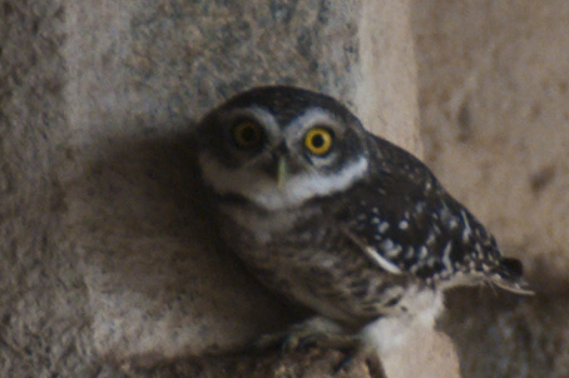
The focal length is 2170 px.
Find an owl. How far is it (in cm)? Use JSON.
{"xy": [339, 217], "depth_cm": 113.7}
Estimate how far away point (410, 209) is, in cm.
115.5
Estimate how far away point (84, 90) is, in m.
1.101
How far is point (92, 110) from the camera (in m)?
1.103
